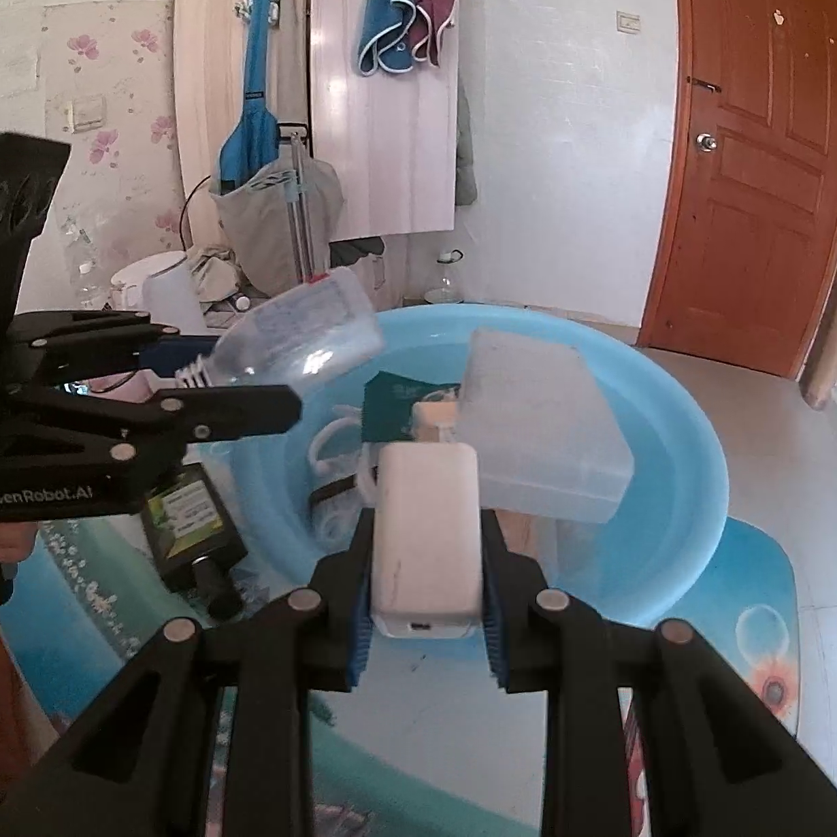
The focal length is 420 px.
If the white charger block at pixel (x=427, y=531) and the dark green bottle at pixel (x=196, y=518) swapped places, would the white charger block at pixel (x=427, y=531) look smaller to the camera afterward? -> yes
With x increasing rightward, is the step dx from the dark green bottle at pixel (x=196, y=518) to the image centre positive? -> yes
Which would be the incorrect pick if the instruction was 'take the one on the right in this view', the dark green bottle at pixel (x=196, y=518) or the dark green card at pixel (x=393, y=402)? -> the dark green bottle
